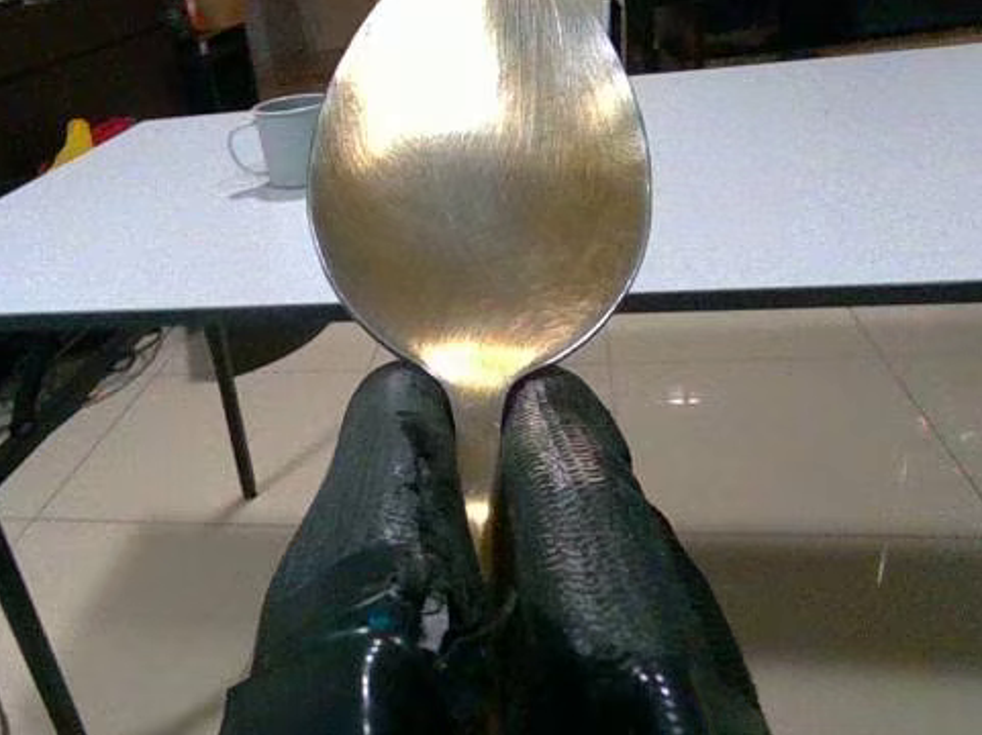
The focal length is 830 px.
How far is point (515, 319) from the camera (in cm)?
10.7
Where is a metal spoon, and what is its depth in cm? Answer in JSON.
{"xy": [478, 170], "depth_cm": 11.1}
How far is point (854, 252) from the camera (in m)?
0.481
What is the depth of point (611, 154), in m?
0.108
